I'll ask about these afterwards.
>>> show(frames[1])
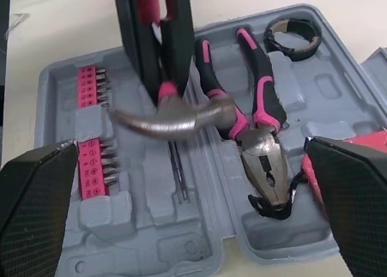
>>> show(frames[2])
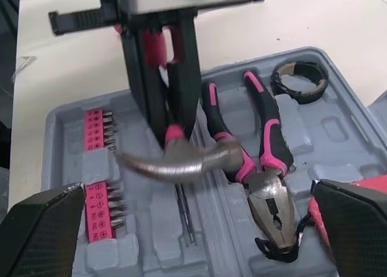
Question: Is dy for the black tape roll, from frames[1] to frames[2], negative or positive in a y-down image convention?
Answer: Positive

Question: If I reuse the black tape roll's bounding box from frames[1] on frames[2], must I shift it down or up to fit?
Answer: Down

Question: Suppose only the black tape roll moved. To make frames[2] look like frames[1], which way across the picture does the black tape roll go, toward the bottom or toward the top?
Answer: Toward the top

